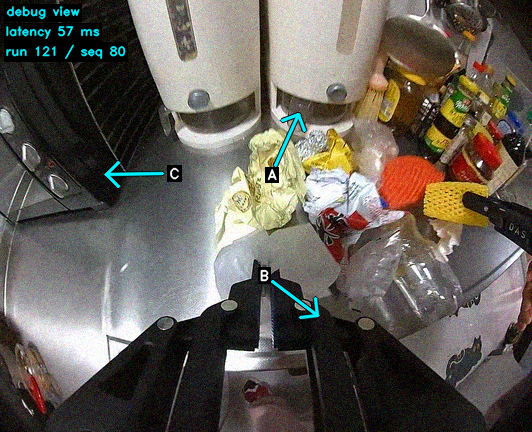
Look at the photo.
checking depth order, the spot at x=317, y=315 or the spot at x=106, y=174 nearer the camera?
The spot at x=317, y=315
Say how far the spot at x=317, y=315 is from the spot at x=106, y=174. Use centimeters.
Approximately 31.9 centimetres
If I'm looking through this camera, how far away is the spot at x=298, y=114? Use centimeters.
Approximately 26.3 centimetres
